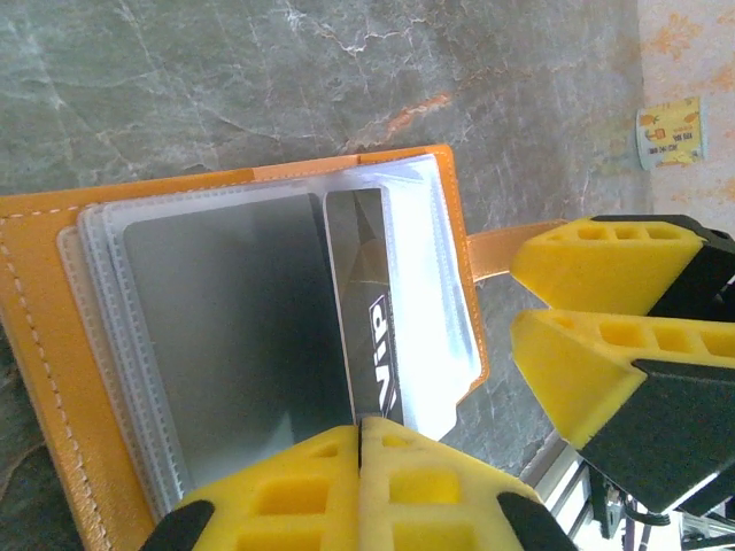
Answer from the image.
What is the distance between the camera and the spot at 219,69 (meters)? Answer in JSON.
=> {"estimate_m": 0.113}
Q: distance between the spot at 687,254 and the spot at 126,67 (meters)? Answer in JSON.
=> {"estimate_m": 0.182}
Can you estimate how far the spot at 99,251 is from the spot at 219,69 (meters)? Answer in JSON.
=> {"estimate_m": 0.058}
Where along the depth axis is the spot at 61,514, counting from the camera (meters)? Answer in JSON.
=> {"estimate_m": 0.084}
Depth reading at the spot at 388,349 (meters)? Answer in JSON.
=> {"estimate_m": 0.126}
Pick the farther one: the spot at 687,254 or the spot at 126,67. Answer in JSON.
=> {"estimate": "spot at 687,254"}
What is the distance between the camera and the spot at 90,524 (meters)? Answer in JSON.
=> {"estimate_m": 0.082}
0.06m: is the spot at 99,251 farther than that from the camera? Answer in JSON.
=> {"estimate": true}
